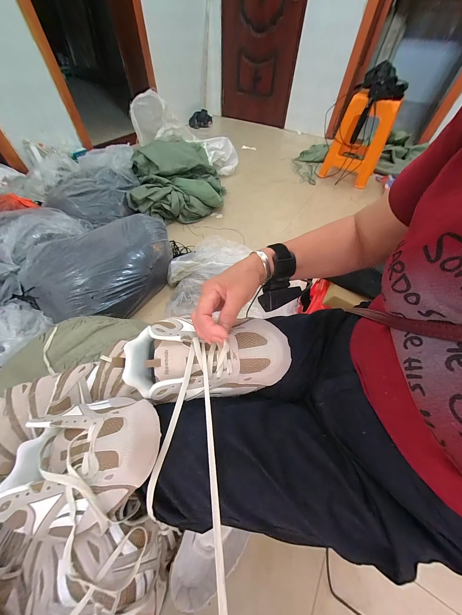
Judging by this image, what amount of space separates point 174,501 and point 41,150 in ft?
6.215

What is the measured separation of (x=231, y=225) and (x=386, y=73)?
1372 mm

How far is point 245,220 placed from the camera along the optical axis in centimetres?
127.8

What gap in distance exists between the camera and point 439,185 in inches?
6.58

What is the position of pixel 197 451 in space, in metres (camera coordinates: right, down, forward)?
(-0.042, 0.180, 0.255)

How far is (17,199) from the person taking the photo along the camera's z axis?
0.984 metres

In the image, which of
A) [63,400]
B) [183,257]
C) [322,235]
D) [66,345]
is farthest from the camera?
[183,257]

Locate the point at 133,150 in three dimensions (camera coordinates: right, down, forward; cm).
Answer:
(-49.8, -80.0, 104.7)

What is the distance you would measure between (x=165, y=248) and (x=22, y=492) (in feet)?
2.664

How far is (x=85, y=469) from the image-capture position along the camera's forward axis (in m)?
0.250

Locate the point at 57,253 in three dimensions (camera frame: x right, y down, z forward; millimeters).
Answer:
(-660, -206, 781)

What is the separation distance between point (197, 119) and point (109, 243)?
6.469ft

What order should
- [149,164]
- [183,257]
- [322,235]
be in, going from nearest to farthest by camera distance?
1. [322,235]
2. [183,257]
3. [149,164]

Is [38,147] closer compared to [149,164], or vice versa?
[149,164]

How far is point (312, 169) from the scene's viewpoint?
5.586ft

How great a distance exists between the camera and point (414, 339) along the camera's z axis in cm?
18.1

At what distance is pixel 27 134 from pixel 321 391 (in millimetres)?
2214

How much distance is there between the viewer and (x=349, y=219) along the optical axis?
314 mm

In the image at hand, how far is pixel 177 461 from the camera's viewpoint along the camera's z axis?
0.811ft

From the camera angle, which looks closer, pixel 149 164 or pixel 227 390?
pixel 227 390

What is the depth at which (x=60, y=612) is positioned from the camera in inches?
9.61

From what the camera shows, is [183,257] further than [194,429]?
Yes

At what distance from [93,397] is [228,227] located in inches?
42.52
